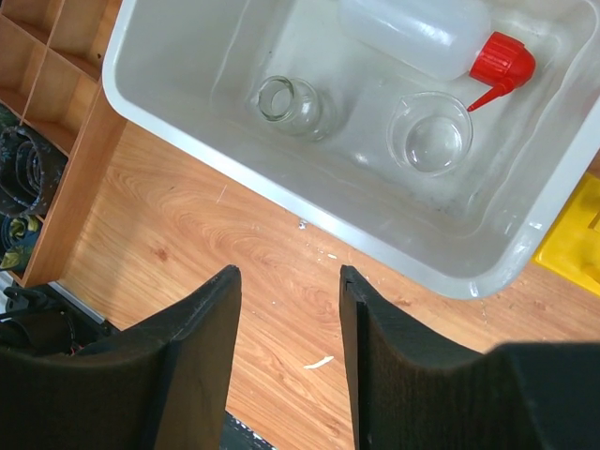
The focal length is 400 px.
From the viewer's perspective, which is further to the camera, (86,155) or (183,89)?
(86,155)

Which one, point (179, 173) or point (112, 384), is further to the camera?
point (179, 173)

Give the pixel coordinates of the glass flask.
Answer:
(292, 105)

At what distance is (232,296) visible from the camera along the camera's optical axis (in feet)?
0.414

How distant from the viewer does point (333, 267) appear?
38.1cm

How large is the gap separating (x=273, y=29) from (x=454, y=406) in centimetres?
39.5

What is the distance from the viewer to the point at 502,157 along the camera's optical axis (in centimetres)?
31.2

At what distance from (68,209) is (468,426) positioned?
0.507 meters

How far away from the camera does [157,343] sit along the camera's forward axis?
7.6 centimetres

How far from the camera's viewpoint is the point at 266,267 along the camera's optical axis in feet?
1.334

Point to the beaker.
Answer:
(429, 133)

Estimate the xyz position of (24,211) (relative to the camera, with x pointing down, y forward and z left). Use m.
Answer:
(-0.014, 0.423, 0.288)

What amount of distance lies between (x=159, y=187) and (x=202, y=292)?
0.362 meters

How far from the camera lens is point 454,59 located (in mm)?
292

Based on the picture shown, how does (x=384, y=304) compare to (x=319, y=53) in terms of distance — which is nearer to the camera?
(x=384, y=304)

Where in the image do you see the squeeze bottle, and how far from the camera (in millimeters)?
[413,33], 296 millimeters

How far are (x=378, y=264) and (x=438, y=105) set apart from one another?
0.480 feet

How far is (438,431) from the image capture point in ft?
0.153

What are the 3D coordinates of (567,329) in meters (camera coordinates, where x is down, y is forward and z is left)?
(0.083, 0.314, -0.212)

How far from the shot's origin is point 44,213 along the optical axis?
444mm
